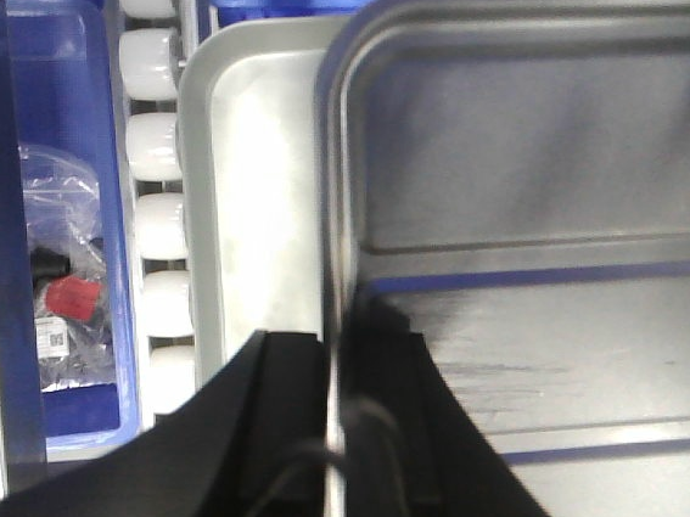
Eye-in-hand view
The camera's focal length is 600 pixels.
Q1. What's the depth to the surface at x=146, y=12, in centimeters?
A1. About 29.3 cm

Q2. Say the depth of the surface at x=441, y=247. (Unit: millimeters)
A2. About 124 mm

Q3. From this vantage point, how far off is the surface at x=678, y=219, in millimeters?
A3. About 130 mm

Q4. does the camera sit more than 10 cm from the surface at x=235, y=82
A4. Yep

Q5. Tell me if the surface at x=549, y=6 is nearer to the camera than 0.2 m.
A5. Yep

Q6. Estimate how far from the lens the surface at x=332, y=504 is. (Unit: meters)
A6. About 0.147 m

